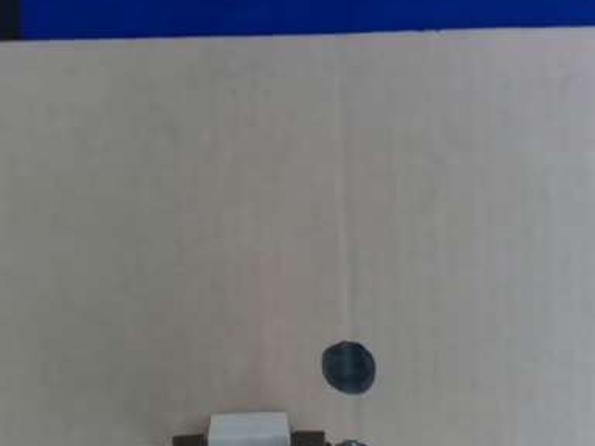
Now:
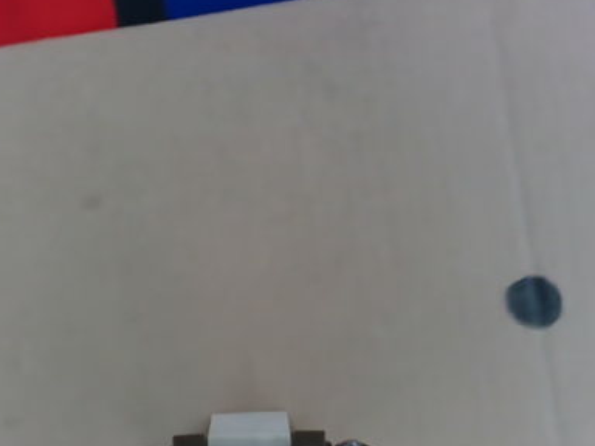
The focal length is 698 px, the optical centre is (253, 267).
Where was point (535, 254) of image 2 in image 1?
[354, 322]
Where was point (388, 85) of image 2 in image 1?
[231, 136]
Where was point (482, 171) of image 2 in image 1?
[314, 232]
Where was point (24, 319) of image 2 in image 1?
out of view
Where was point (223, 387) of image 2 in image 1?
[30, 414]
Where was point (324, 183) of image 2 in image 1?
[156, 224]
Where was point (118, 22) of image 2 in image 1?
out of view
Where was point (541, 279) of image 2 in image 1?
[358, 346]
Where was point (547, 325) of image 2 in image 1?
[360, 392]
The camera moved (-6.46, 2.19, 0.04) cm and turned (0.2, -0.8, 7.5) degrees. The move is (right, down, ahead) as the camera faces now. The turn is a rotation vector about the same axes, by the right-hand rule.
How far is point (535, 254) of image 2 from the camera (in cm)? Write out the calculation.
Match in image 1: (354, 322)
Lens distortion: small
Without the rotation = (354, 322) rotated by (-0.2, 0.8, -7.5) degrees = (370, 310)
Disparity in x = 370 - 535 = -165 px
Pixels from centre = 370 - 253 = 117 px
Depth = (focal length * move right - pixels from centre * move ahead) / disparity = (698 * (-6.46) - 117 * 0.04) / (-165) = (-4509.08 - 4.68) / (-165) = -4513.76 / (-165) = 27.4 cm
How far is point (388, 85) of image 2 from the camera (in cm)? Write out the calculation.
Match in image 1: (231, 136)
Lens distortion: small
Without the rotation = (231, 136) rotated by (-0.2, 0.8, -7.5) degrees = (224, 142)
Disparity in x = 224 - 388 = -164 px
Pixels from centre = 224 - 253 = -29 px
Depth = (focal length * move right - pixels from centre * move ahead) / disparity = (698 * (-6.46) - (-29) * 0.04) / (-164) = (-4509.08 - (-1.16)) / (-164) = -4507.92 / (-164) = 27.5 cm
